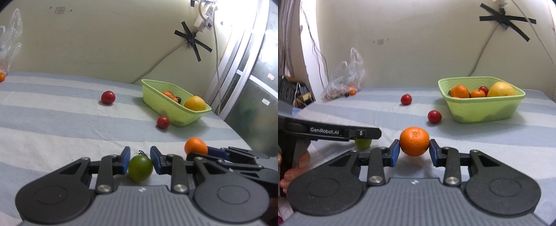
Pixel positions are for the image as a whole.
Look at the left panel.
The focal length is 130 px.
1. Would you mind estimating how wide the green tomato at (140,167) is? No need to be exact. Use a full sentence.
The estimated width of the green tomato at (140,167) is 1 inch.
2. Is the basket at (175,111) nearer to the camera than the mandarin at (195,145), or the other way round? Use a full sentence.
Looking at the mandarin at (195,145) and the basket at (175,111), the camera sits closer to the mandarin.
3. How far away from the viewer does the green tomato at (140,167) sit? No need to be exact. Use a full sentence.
Looking through the camera, the green tomato at (140,167) is about 5 inches away.
